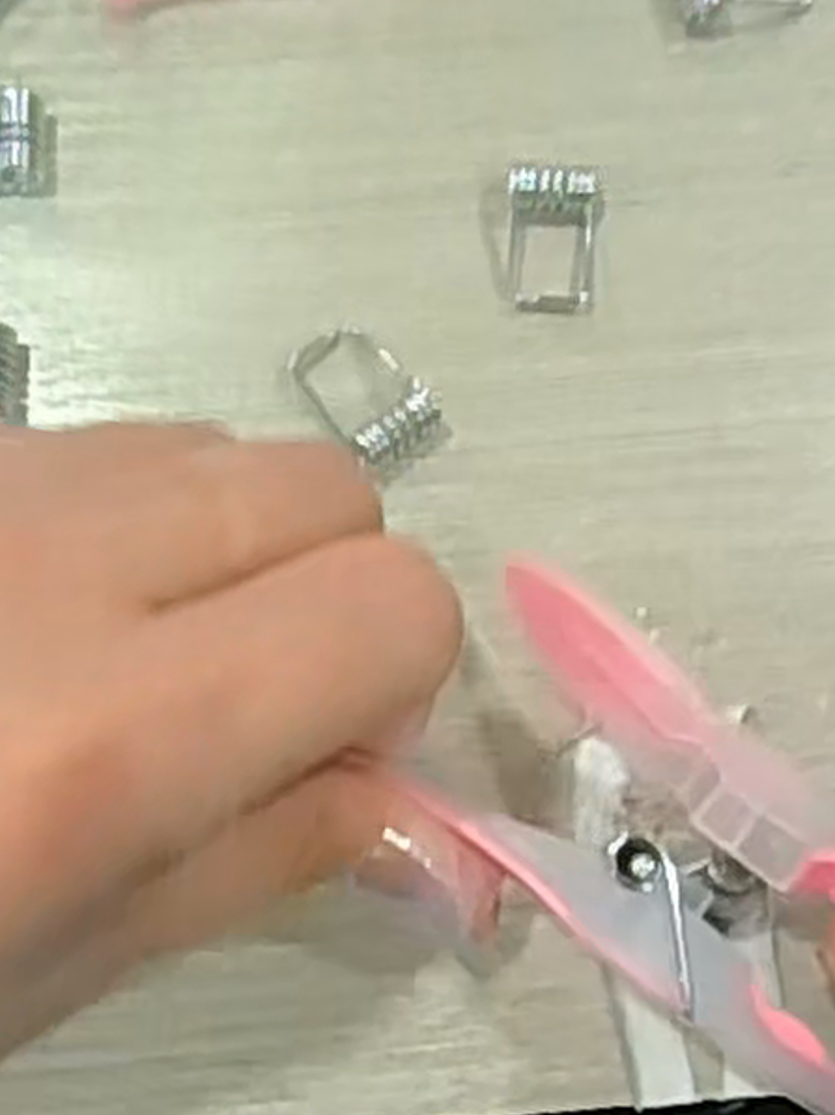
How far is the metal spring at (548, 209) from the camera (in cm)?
22.0
